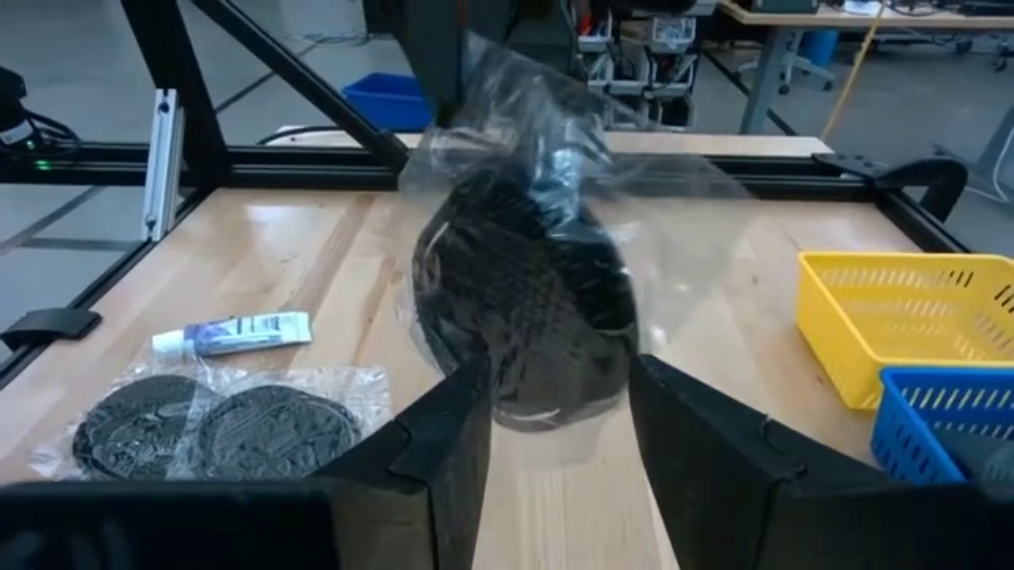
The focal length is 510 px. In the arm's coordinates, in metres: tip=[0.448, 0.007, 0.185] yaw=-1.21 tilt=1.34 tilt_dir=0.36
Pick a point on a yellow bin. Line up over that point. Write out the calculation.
Yellow bin: at (895, 309)
Where the gripper would land: (557, 397)
Offset right in the image ≈ 0.283 m
Offset up in the image ≈ 0.233 m
Image right, in the arm's axes = (cos(yaw), sin(yaw)) = (cos(-1.21), sin(-1.21)) = (0.353, -0.936)
Image up, in the arm's axes = (-sin(yaw), cos(yaw)) = (0.936, 0.353)
Move = offset right × image right + offset up × image up = 0.283 × (0.353, -0.936) + 0.233 × (0.936, 0.353) = (0.318, -0.183) m
Target = tip + move = (0.448, 0.007) + (0.318, -0.183) = (0.766, -0.176) m
Distance to move = √(0.318² + (-0.183)²) = 0.367 m
Lined up before the move (within 0.02 m)? 0.367 ≥ 0.02, so no
